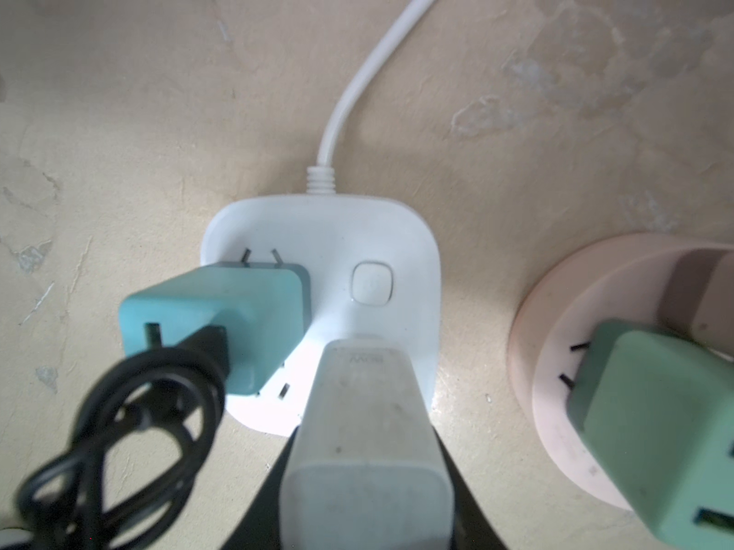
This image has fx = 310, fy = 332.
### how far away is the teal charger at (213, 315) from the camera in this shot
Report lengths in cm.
It's 7.8 cm away.

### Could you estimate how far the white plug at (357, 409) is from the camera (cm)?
Maybe 7.1 cm.

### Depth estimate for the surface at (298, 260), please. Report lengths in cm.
Roughly 11.8 cm from the viewpoint.

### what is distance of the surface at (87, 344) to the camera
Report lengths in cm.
Roughly 17.9 cm from the viewpoint.

